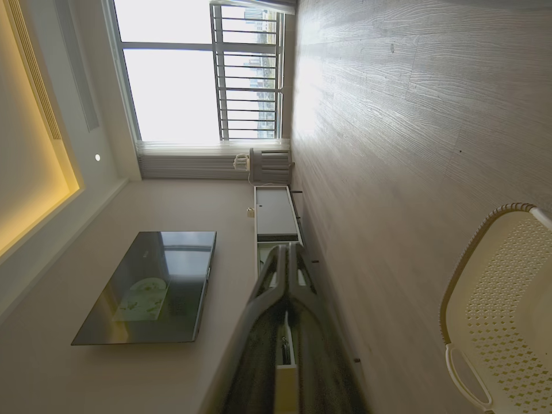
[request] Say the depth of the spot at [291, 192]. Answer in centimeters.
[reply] 274.7 cm
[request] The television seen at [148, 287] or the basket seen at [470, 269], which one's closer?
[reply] The basket
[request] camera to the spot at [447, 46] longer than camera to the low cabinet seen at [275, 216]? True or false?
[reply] False
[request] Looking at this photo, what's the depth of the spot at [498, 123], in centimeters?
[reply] 54.9 cm
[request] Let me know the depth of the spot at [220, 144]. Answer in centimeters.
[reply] 383.1 cm
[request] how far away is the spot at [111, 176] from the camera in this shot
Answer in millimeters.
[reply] 3774 mm
